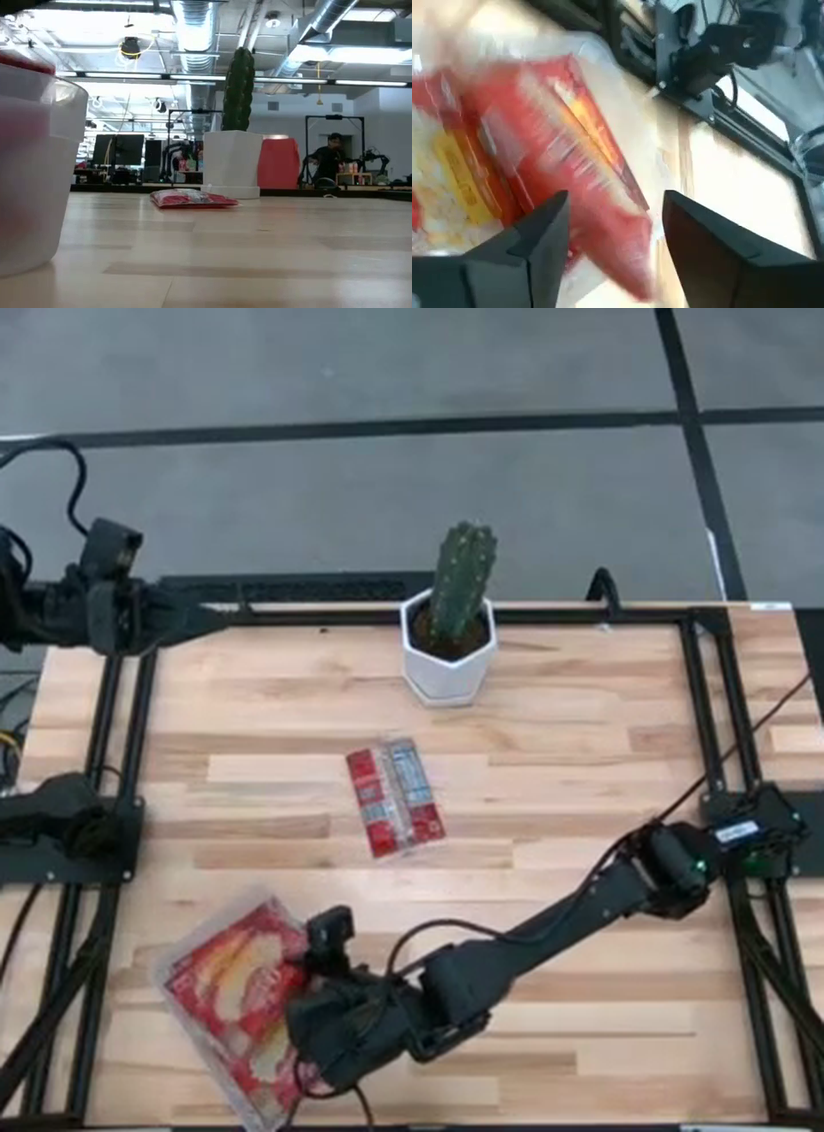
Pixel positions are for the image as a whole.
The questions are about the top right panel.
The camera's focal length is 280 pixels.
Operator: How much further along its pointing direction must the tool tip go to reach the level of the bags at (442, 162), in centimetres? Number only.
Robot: 6.0
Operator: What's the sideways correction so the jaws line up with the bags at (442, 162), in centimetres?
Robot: 10.0 to the left
